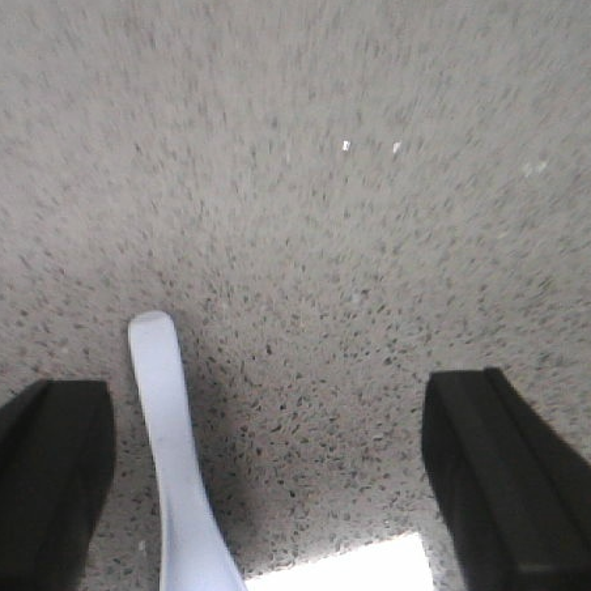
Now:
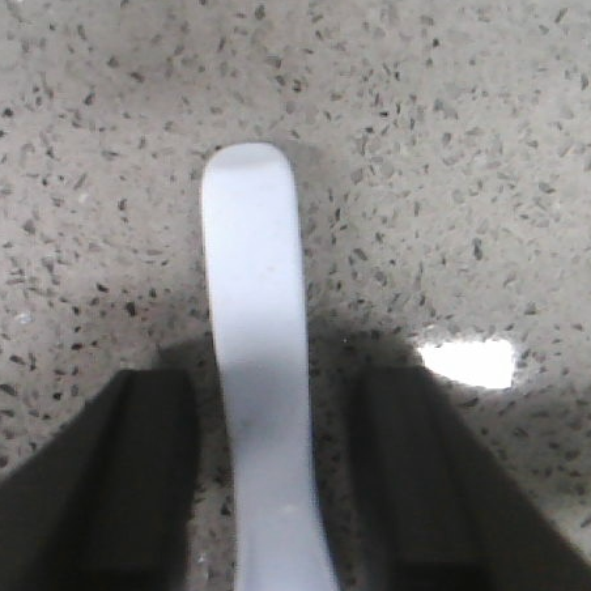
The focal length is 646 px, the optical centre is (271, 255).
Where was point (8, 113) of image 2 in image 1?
[24, 313]
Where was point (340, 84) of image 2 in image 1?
[192, 280]
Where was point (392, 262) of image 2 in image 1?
[227, 360]
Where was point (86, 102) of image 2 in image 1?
[65, 303]
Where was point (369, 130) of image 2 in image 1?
[208, 299]
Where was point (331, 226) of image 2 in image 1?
[195, 347]
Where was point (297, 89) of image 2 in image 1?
[171, 285]
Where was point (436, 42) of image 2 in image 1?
[232, 257]
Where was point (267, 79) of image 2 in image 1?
[156, 282]
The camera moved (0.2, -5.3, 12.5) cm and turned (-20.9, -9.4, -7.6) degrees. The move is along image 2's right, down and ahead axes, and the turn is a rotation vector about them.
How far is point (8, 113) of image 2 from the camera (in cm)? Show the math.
Same point in image 1: (24, 313)
Lens distortion: small
With the camera's turn undone = (24, 313) rotated by (20.9, 9.4, 7.6) degrees = (143, 49)
Parallax in x = 143 - 8 = 135 px
Pixels from centre = 143 - 271 = -128 px
Depth = (focal length * move right - pixels from centre * move ahead) / parallax = (646 * 0.2 - (-128) * 12.5) / 135 = (129.2 - (-1600)) / 135 = 1729.2 / 135 = 12.8 cm
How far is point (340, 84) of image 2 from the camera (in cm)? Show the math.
Same point in image 1: (192, 280)
Lens distortion: small
With the camera's turn undone = (192, 280) rotated by (20.9, 9.4, 7.6) degrees = (311, 33)
Parallax in y = 33 - 84 = -51 px
Pixels from centre = 33 - 255 = -222 px
Depth = (focal length * move down - pixels from centre * move ahead) / parallax = (646 * (-5.3) - (-222) * 12.5) / (-51) = (-3423.8 - (-2775)) / (-51) = -648.8 / (-51) = 12.7 cm
